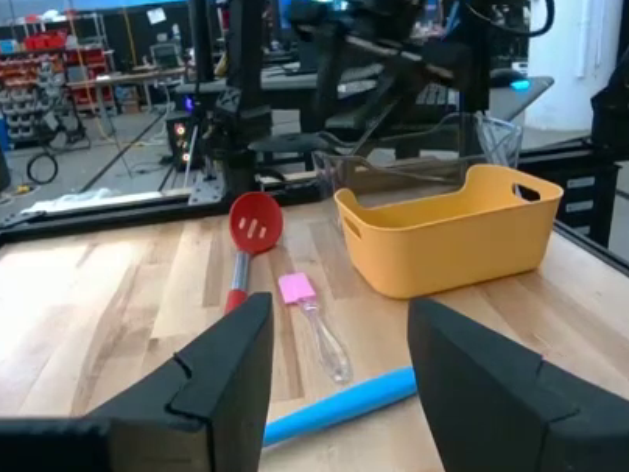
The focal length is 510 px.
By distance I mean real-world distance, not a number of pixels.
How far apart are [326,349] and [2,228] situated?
584 mm

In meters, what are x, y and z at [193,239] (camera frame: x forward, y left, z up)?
(0.680, 0.164, -0.004)

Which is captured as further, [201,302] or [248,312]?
[201,302]

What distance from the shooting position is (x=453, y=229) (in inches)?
18.34

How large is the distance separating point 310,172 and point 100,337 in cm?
46.8

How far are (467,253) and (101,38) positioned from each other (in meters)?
4.224

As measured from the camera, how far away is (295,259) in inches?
23.50

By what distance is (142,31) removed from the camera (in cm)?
401.9

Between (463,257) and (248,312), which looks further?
(463,257)

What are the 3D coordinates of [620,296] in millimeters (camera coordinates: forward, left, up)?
(464, -276, -55)

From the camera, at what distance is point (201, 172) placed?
88.9 cm

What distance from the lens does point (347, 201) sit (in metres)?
0.561

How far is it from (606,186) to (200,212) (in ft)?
2.163

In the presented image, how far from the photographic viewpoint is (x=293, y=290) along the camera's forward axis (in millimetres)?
523

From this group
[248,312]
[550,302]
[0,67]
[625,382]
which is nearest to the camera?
[248,312]

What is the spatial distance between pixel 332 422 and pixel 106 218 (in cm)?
54.2

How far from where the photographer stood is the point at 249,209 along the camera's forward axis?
625 millimetres

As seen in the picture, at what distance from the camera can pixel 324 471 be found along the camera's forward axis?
0.320 m

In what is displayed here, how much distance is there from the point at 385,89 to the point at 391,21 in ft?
0.201

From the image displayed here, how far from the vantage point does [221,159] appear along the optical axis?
0.738 metres

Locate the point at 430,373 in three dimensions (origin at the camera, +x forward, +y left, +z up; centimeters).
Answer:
(9.3, -2.1, -2.5)

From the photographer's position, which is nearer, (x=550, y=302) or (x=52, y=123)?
(x=550, y=302)

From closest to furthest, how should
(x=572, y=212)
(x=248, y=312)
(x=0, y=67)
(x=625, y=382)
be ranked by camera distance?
(x=248, y=312) → (x=625, y=382) → (x=572, y=212) → (x=0, y=67)
